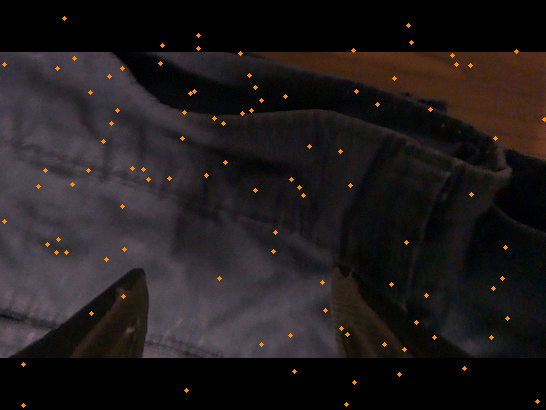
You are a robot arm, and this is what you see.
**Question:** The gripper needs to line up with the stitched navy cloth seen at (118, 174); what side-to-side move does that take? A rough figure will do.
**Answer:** 4 cm to the left

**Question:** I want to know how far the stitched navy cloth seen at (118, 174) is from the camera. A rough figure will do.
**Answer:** roughly 11 cm

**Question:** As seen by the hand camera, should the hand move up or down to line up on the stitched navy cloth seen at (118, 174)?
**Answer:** up

